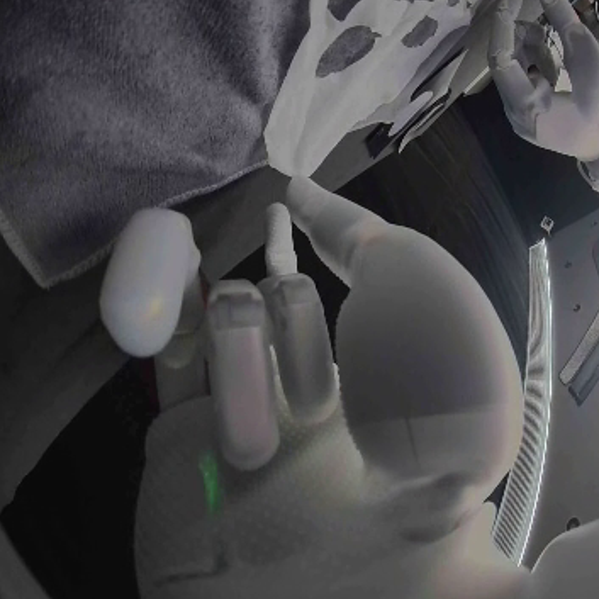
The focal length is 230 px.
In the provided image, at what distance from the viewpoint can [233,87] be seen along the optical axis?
0.241ft

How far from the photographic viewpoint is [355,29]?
0.078 meters

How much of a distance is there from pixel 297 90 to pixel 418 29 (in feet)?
0.340

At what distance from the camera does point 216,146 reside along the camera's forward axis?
3.85 inches

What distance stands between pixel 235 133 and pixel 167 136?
0.120ft

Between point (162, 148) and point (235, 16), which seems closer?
point (235, 16)

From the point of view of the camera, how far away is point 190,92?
0.063m

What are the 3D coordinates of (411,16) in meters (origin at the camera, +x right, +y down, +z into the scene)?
(0.064, -0.136, 0.082)

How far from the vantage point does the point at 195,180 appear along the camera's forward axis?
0.354 ft

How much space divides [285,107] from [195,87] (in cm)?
5.5

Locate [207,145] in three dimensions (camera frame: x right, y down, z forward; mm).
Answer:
(-44, -55, 93)

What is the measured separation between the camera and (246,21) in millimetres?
51

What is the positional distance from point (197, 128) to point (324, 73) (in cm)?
7.2

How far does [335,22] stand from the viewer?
0.069 m

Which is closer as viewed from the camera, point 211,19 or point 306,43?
point 211,19

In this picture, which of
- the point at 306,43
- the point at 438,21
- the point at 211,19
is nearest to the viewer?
the point at 211,19

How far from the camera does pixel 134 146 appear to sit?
65mm

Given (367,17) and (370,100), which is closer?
(367,17)

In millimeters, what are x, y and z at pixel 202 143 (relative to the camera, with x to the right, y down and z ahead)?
(-45, -54, 89)

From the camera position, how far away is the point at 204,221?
0.161m

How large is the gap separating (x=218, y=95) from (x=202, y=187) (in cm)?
5.2

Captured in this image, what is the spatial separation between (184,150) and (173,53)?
4.0 cm

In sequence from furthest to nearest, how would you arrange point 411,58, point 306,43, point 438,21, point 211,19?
point 411,58, point 438,21, point 306,43, point 211,19
